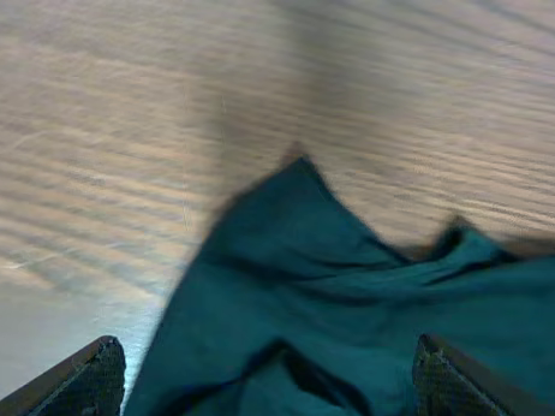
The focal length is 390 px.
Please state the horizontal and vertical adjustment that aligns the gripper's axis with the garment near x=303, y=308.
right by 2.5 centimetres and down by 7.7 centimetres
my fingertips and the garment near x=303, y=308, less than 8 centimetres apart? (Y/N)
N
